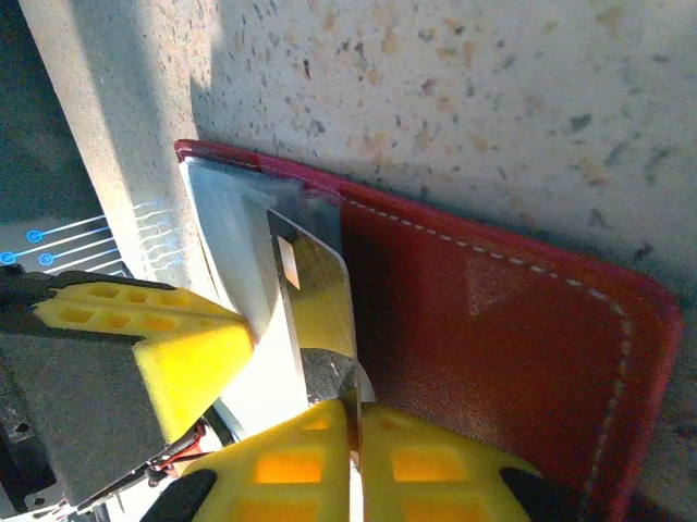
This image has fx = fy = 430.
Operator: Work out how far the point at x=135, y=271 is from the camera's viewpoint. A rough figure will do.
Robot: Around 51 cm.
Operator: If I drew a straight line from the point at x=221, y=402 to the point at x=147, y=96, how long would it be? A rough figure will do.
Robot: Looks like 23 cm.
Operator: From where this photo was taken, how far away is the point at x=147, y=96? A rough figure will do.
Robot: Close to 19 cm.
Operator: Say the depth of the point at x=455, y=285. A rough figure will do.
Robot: About 7 cm from the camera.
